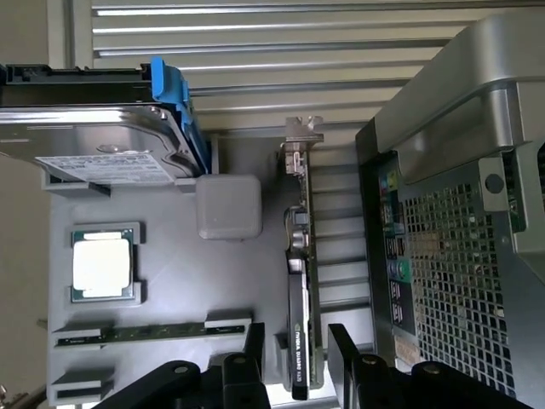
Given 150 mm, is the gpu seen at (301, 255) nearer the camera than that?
No.

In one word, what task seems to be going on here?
Assembly

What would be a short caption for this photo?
Computer parts beside an open case

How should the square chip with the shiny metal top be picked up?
Hold it by its edges and avoid touching the contacts underneath.

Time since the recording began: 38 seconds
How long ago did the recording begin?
The recording began 38 seconds ago.

